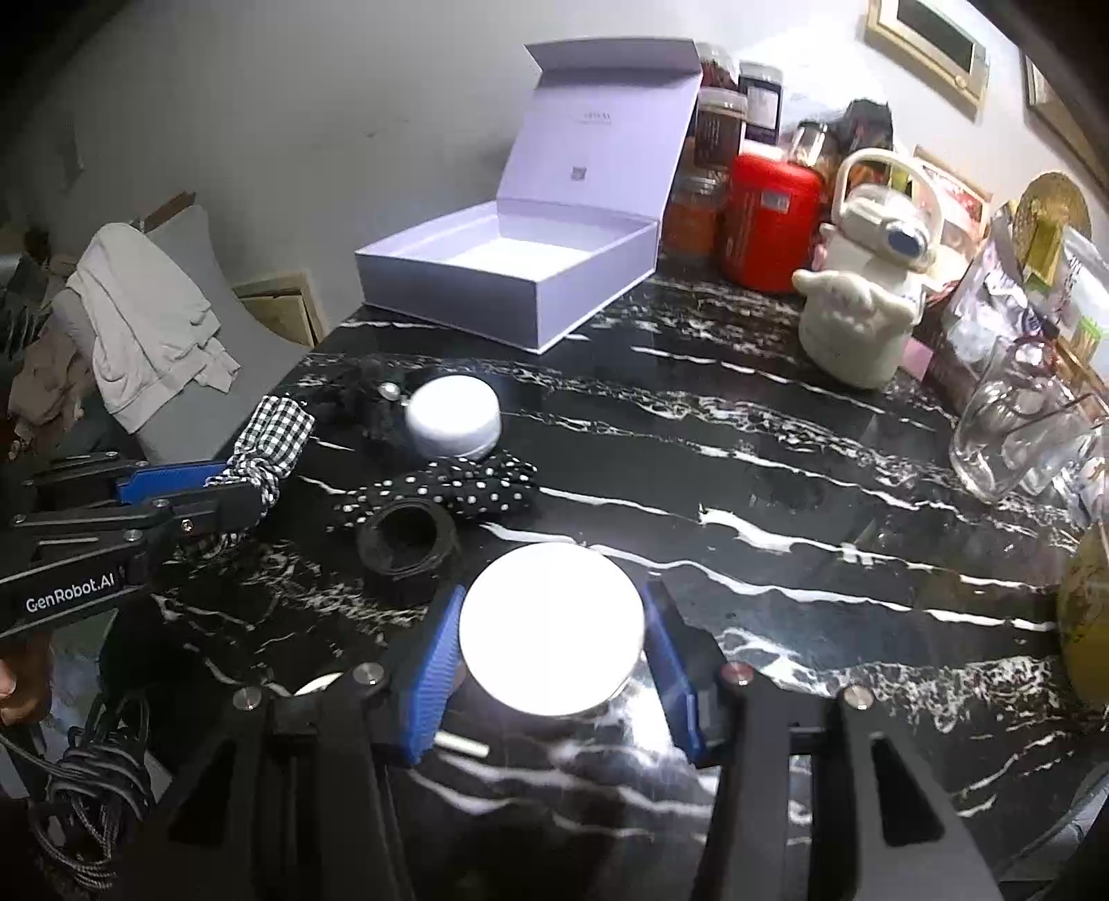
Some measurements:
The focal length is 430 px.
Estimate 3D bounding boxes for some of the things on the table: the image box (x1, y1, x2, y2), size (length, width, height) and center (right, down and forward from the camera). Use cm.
black polka dot fabric: [335, 450, 538, 528], [9.5, 2.6, 2.7], [-5.5, 2.4, 19.4] cm

